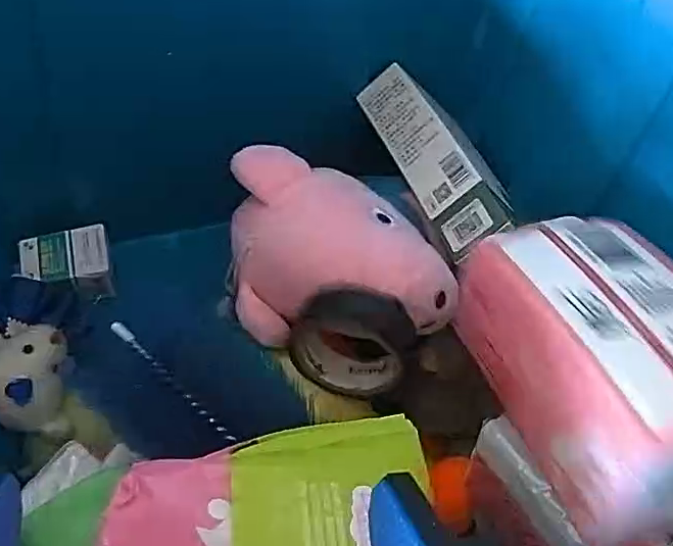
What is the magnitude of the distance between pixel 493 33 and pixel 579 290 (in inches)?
8.52

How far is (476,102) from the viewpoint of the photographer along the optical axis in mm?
393

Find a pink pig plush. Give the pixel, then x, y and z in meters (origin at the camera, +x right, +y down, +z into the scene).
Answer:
[345,249], at (0.004, -0.010, 0.275)

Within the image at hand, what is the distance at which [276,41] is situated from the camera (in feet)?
1.071

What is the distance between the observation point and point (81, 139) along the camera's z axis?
33.2cm

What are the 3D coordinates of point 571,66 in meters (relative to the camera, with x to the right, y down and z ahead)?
(0.128, -0.108, 0.304)

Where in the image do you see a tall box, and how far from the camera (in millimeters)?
(436, 158), 326 millimeters

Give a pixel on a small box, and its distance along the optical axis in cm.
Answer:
(68, 252), 36.9 cm

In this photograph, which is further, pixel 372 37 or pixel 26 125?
pixel 372 37

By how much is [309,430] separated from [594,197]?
20.5 cm

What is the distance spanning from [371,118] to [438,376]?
0.509 ft

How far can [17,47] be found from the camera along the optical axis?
0.268 metres

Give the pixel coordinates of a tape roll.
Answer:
[348, 346]

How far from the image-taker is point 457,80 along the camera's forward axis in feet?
1.282

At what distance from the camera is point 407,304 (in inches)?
10.67

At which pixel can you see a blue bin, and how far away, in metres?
(172, 34), 0.298 metres

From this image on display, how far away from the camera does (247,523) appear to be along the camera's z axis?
158mm

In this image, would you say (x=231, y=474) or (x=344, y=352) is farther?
(x=344, y=352)

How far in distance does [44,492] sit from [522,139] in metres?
0.314

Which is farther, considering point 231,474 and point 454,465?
point 454,465

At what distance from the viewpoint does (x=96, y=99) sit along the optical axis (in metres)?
0.315

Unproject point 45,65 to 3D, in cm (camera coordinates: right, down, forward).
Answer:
(-14.3, -11.0, 28.4)
